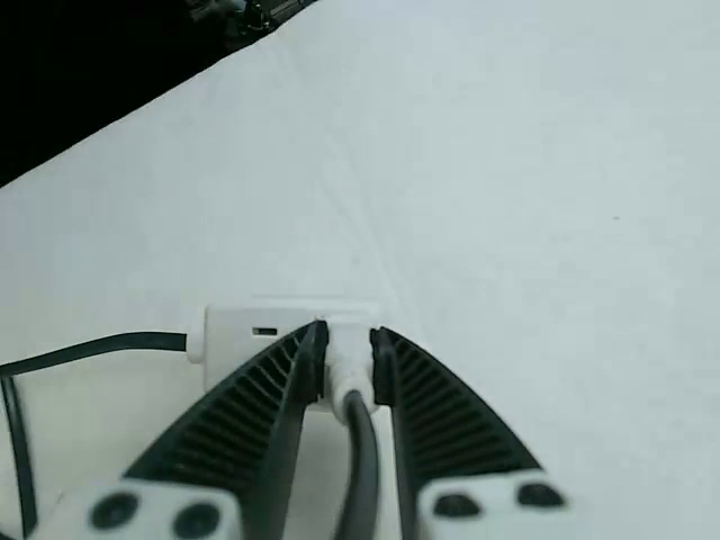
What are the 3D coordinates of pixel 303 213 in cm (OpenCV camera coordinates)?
(-2.9, -2.5, 22.3)

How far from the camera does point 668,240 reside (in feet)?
0.594

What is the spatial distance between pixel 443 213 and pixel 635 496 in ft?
0.384

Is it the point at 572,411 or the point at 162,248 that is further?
the point at 162,248

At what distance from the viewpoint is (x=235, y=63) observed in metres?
0.272

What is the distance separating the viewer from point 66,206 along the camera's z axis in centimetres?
25.9

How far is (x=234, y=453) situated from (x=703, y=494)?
0.464 feet

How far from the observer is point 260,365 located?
4.47 inches

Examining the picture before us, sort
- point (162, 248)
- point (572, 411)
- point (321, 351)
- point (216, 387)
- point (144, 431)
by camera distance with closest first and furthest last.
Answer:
point (216, 387)
point (321, 351)
point (572, 411)
point (144, 431)
point (162, 248)

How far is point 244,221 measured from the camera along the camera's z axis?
0.229 m

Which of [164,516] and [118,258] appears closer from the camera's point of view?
[164,516]

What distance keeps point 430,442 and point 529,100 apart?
174mm

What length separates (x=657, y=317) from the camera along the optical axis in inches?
6.77

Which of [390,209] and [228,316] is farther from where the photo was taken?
[390,209]

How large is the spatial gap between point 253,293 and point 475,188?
0.333ft

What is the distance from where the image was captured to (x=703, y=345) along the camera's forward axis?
0.542ft

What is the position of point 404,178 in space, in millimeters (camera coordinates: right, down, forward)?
(15, -40, 218)

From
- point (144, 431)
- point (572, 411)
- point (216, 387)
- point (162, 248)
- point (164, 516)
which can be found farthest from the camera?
point (162, 248)

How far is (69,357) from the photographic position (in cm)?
22.1

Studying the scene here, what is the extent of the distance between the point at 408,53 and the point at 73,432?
0.224 m

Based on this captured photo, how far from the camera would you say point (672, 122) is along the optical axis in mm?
199

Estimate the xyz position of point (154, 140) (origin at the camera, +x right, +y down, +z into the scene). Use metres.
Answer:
(-0.111, -0.067, 0.263)
